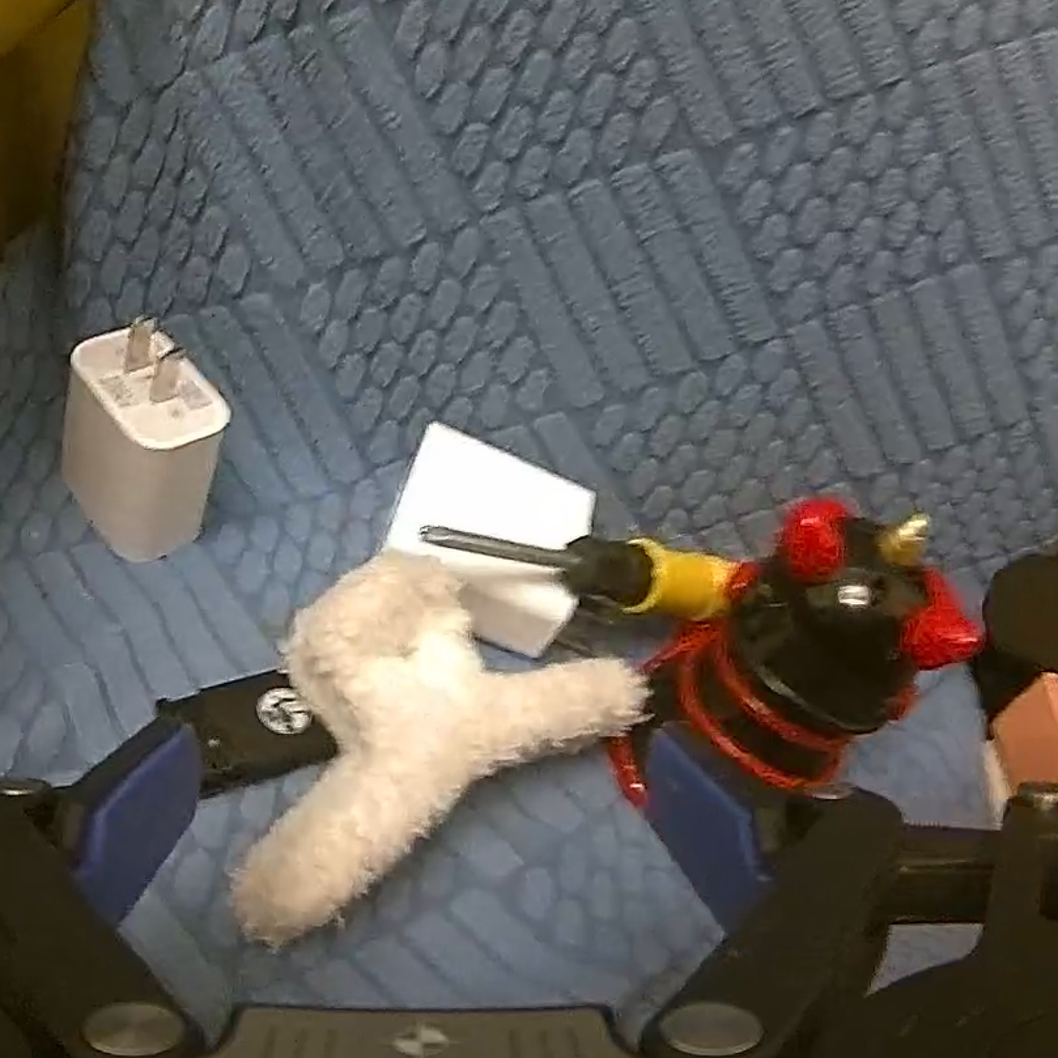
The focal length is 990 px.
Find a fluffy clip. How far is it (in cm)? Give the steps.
Position in the image: (379, 655)
Endpoints: (314, 603), (448, 810)
Span in pixels = sqrt((448 - 314)^2 + (810 - 603)^2) = 247 px
Real span ≈ 5.2 cm
Distance from the camera = focal length * real span / span in pixels = 990 * 5.2 / 247 = 20.8 cm
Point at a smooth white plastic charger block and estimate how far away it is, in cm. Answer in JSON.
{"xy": [460, 484], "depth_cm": 26.7}
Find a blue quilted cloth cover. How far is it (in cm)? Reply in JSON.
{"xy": [729, 106], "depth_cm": 22.8}
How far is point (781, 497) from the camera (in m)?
0.297
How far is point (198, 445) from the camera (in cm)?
23.2
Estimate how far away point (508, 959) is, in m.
0.206
